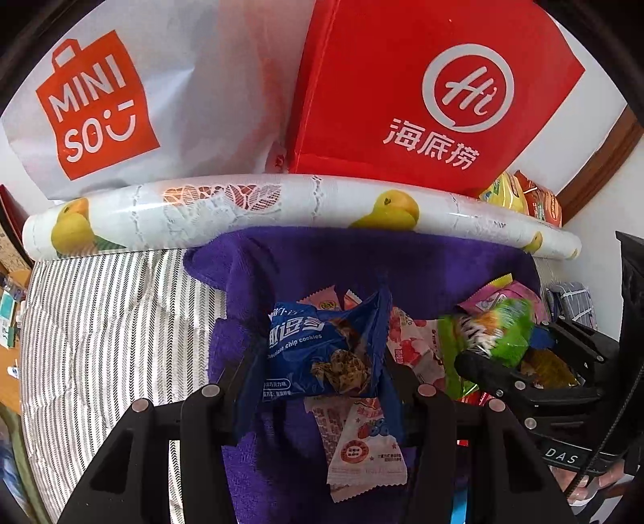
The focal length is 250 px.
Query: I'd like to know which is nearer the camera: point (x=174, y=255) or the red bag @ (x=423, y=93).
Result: red bag @ (x=423, y=93)
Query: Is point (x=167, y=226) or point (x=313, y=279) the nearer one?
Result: point (x=167, y=226)
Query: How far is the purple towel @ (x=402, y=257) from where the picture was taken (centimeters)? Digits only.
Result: 19.6
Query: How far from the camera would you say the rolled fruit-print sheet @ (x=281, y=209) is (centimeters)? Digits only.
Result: 15.1
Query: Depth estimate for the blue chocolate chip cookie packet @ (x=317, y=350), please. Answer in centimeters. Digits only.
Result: 10.5
